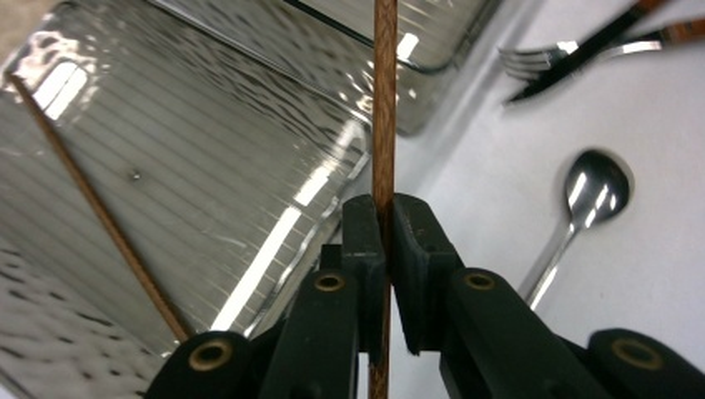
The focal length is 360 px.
Check whether the distance from the camera to the spot at [183, 155] is below 40 centimetres.
yes
How far would I have to move to get from the spot at [353, 221] to the spot at [632, 198] in a straight line? No need to be exact.
approximately 20 centimetres
Is it the case that the spot at [353, 221] is closer to the camera than the spot at [100, 198]?
yes
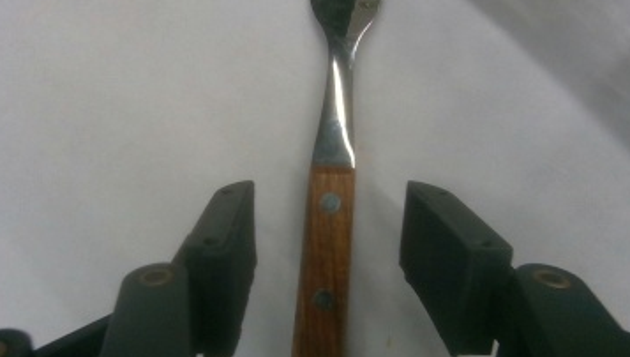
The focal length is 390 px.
Check whether the distance from the camera to the fork at [330, 204] is below 20 centimetres.
yes
How far would I have to move to get from the fork at [330, 204] to the spot at [477, 310] in a straight line? No need to be exact.
approximately 5 centimetres
Is it the case that the spot at [539, 209] is closer to the camera than the spot at [477, 310]?
no
